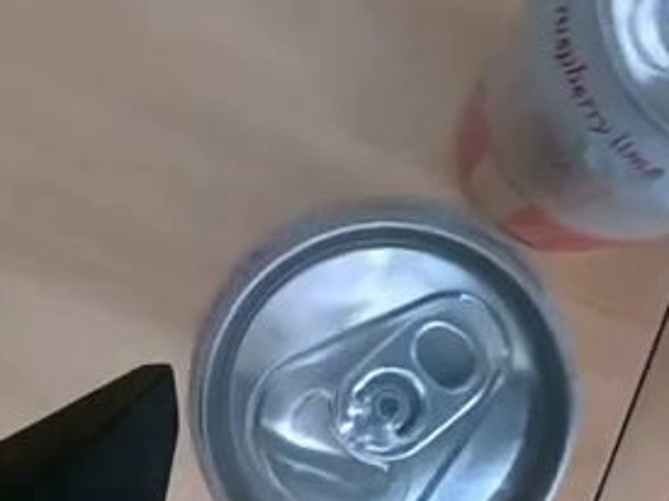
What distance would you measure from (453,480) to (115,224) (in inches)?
6.10

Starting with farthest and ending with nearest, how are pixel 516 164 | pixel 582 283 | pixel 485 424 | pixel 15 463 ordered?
pixel 582 283
pixel 516 164
pixel 485 424
pixel 15 463

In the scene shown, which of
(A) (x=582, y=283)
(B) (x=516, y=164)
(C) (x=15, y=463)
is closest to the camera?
(C) (x=15, y=463)

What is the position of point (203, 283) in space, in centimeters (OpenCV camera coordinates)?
(-3.8, 1.0, 23.9)

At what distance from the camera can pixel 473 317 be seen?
4.65 inches

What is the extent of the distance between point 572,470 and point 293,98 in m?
0.142

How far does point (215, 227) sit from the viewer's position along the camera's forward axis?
24.1cm

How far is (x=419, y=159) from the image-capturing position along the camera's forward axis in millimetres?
241

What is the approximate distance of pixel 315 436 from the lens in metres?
0.117

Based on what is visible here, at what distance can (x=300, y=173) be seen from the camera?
241 millimetres

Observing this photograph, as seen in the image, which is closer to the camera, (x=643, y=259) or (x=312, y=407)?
(x=312, y=407)

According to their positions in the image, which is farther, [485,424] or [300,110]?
[300,110]

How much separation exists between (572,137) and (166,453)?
82 millimetres

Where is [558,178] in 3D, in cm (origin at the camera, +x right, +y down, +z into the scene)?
(4.4, -1.4, 15.0)

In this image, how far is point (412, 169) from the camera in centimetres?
24.0

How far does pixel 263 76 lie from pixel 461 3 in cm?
6.5

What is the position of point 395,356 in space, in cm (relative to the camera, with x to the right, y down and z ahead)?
(0.9, 1.6, 11.8)

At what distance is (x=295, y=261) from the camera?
11.9cm

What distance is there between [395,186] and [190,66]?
0.072m

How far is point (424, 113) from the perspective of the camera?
24.2 cm

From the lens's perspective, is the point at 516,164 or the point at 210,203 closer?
the point at 516,164

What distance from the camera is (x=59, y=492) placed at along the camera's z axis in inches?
2.99

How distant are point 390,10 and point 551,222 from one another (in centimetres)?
9.7
